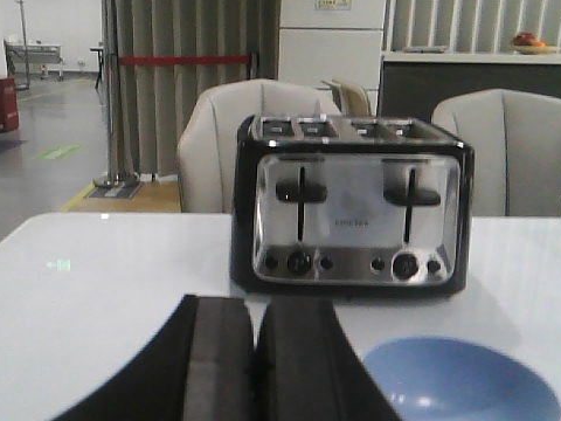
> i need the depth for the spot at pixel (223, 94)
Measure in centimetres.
Its depth is about 153.7 cm.
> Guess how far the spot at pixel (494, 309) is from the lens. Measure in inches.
Roughly 25.4 in.
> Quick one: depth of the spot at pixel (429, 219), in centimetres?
Close to 62.3 cm.
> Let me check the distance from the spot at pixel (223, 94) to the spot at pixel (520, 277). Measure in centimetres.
About 100.4 cm, straight-line.
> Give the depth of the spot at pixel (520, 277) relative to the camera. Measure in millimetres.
The camera is 733 mm from the spot at pixel (520, 277).
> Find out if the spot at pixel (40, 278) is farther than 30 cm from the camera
Yes
